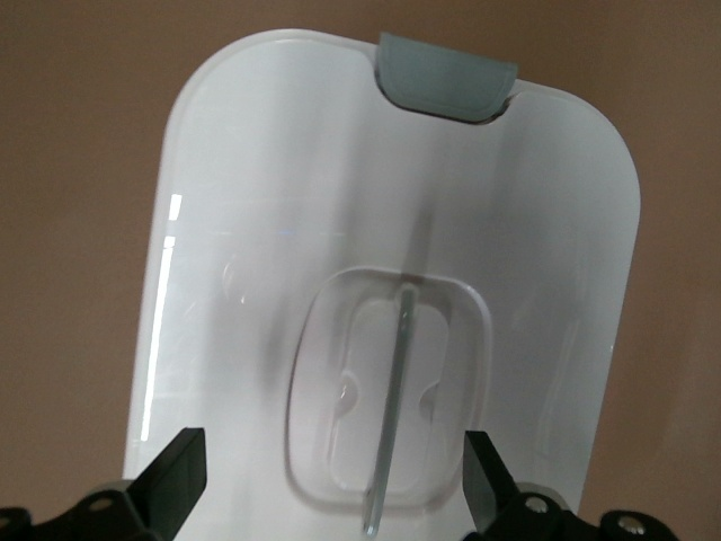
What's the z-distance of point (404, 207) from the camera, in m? 0.213 m
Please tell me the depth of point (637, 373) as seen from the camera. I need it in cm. 40.3 cm
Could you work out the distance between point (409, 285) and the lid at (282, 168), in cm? 8.3 cm
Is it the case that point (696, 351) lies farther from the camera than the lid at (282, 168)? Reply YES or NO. YES
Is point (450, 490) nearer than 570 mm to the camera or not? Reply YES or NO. YES
